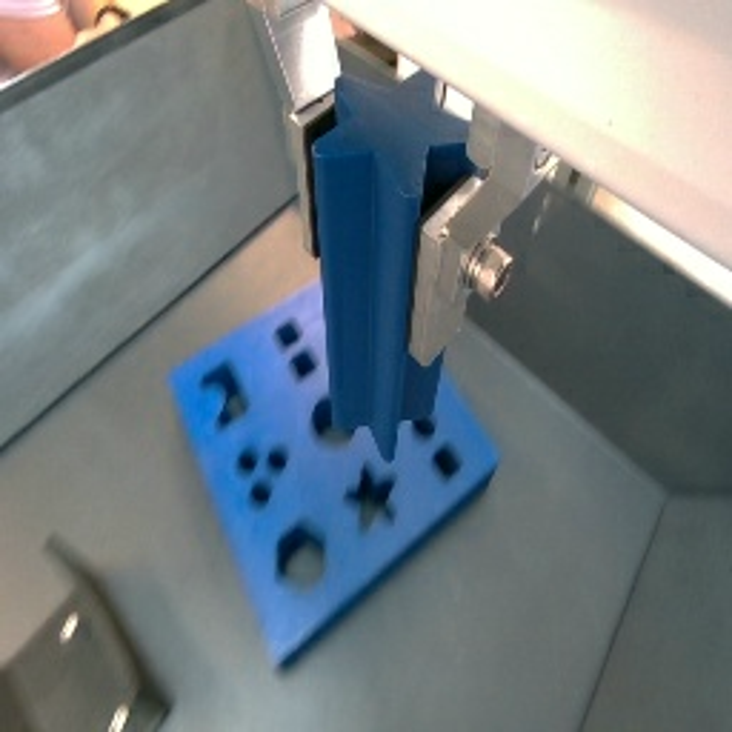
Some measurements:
### Can you tell how far the spot at 536,307 is from the camera?
46.1 centimeters

### What distance is the spot at 613,653 from the camera at?
37.3 centimeters

### From the camera, how far is the spot at 547,341?
46.8 centimeters

### Report the depth value at the spot at 373,478.
39.8 centimeters

### The spot at 713,599 is how far from the camera?
34.6 centimeters

### Camera-to-spot at 390,690 range?
36.5 centimeters

